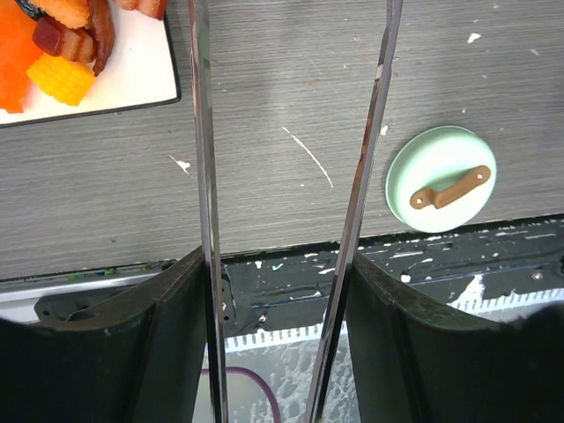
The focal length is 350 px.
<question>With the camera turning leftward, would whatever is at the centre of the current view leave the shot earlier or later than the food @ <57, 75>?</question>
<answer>earlier</answer>
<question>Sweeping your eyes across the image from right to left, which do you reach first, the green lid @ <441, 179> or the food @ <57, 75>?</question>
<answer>the green lid</answer>
